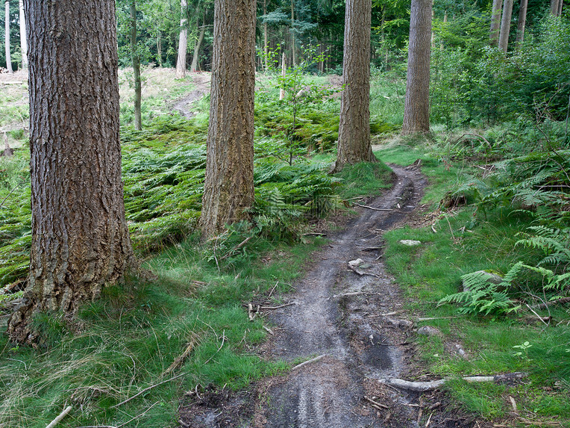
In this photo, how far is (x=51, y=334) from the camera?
3430 mm

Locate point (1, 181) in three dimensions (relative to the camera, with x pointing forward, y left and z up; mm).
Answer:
(14018, 10811, 1252)

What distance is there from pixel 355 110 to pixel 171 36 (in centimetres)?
4008

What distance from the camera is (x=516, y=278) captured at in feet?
12.4

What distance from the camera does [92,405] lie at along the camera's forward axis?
9.06ft

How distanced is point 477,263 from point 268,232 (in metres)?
2.99

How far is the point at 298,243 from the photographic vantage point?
614 centimetres

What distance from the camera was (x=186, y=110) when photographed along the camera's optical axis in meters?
24.0

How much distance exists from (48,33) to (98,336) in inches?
112

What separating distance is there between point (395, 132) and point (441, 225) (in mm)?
9063

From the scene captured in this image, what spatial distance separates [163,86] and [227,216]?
2782cm

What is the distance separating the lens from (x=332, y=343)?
365cm

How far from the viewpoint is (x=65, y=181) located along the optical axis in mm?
3546

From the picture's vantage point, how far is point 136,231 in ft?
20.9

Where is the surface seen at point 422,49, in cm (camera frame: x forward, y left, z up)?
(1264, -466, 556)

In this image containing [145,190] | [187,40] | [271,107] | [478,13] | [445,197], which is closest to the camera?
[445,197]

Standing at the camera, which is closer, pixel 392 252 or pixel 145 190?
pixel 392 252

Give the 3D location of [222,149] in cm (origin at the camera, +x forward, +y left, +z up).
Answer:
(580, 98, 102)

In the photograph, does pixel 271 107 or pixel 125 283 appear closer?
pixel 125 283

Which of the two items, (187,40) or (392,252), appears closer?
(392,252)

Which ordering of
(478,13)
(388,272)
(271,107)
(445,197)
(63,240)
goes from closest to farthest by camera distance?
(63,240) → (388,272) → (445,197) → (271,107) → (478,13)

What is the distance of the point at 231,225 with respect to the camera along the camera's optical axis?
5.71 meters

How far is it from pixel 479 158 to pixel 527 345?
756cm
